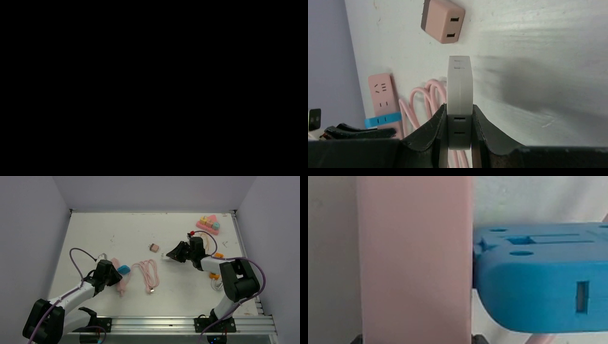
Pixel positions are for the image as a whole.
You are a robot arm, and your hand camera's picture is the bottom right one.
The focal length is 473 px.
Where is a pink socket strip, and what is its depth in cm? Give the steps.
Position in the image: (413, 188)
Opposite edges: (360, 260), (470, 260)
Span in pixels = 470 - 360 = 110 px
Real span ~ 2.5 cm
Depth = focal length * real span / span in pixels = 473 * 2.5 / 110 = 10.8 cm
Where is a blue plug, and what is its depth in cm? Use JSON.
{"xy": [588, 279], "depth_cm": 10.1}
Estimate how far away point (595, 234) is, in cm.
13.9
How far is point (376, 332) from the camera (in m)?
0.112
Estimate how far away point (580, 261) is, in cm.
10.3
